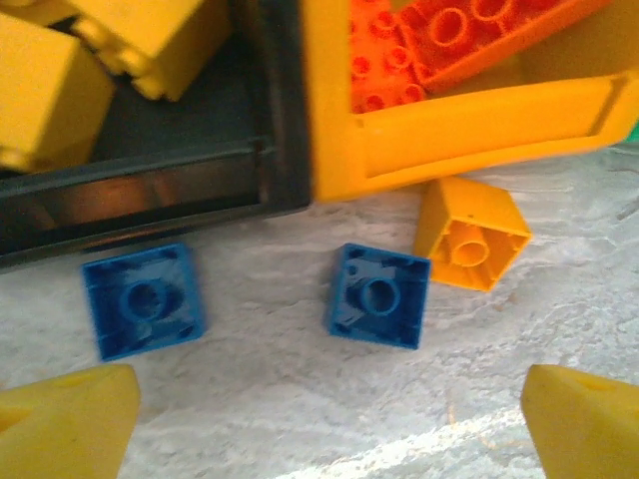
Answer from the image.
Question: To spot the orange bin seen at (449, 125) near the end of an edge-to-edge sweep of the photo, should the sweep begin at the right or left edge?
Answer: left

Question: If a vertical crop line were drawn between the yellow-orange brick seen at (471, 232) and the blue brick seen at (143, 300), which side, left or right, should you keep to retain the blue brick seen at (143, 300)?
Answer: left

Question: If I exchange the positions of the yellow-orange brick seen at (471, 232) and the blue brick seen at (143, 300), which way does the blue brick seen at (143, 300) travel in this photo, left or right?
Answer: right

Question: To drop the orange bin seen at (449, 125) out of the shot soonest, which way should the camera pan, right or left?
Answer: left

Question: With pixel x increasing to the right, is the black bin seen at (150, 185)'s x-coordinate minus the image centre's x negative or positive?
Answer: negative

